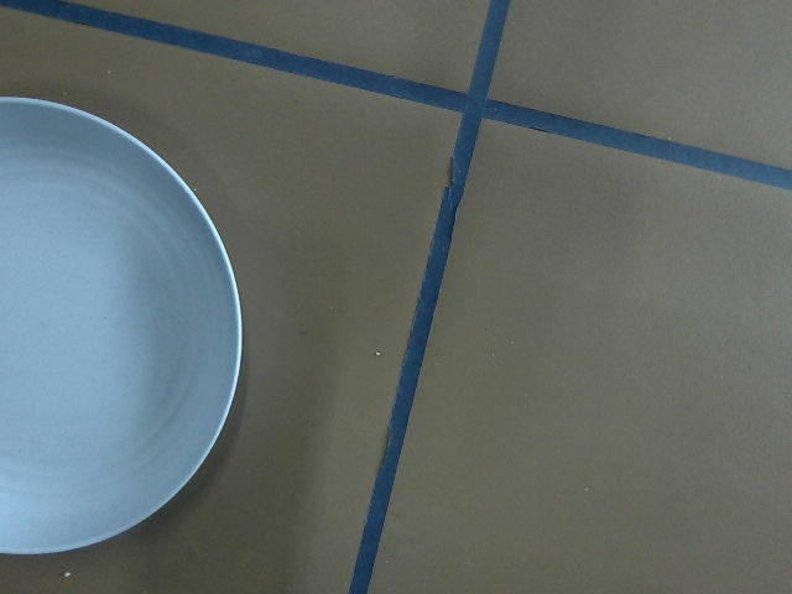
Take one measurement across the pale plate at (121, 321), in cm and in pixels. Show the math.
Physical span ≈ 20.3 cm
Opposite edges: (120, 130), (120, 531)
Span in the image = 531 - 130 = 401 px
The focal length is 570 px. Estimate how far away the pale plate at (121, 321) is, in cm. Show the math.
Distance from the camera = focal length · physical span / span in the image = 570 · 20.3 / 401 = 28.9 cm
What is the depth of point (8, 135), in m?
0.286
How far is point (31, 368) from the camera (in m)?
0.305
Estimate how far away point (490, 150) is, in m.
0.305
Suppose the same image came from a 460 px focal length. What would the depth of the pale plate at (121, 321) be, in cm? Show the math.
Distance from the camera = focal length · physical span / span in the image = 460 · 20.3 / 401 = 23.3 cm
